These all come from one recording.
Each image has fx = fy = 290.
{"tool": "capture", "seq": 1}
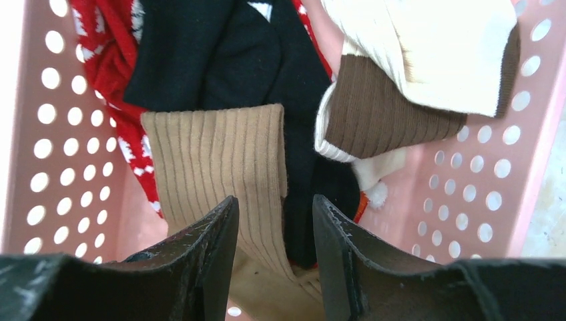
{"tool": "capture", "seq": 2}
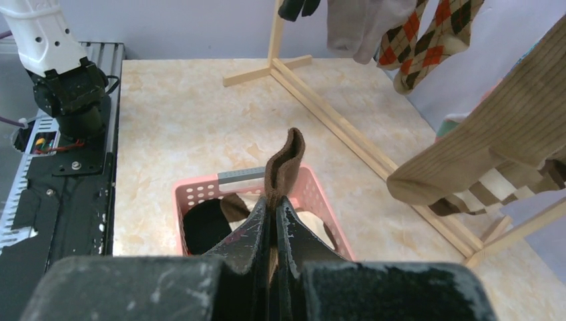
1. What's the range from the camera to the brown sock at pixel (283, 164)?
Estimated at 14.9 cm.
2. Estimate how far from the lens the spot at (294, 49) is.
About 85.5 cm.
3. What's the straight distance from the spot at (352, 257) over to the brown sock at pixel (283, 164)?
Estimated: 26.7 cm.
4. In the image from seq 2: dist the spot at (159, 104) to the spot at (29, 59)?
approx 23.8 cm
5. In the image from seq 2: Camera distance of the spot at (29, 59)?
Somewhere near 37.5 cm.
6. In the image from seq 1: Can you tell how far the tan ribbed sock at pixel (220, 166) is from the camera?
Its depth is about 15.7 cm.
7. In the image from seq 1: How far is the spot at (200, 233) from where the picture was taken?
About 9.4 cm.
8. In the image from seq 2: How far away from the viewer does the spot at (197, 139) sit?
It's roughly 55.8 cm from the lens.
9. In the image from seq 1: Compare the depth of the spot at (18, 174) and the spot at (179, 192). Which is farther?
That's the spot at (179, 192).
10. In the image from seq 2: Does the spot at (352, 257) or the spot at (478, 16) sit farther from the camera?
The spot at (478, 16), I'd say.
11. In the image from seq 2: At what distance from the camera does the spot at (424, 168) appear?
The depth is 32.5 cm.
